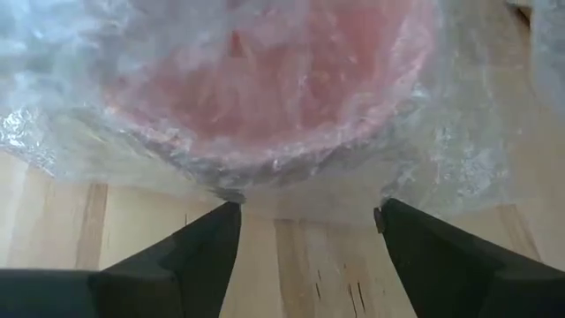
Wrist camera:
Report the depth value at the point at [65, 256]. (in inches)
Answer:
5.4
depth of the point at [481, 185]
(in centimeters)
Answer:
15.8
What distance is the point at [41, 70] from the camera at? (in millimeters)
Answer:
161
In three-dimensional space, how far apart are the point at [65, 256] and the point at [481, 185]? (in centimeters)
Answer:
22.0
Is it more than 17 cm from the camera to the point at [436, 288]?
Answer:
No.
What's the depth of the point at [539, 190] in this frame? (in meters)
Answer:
0.157
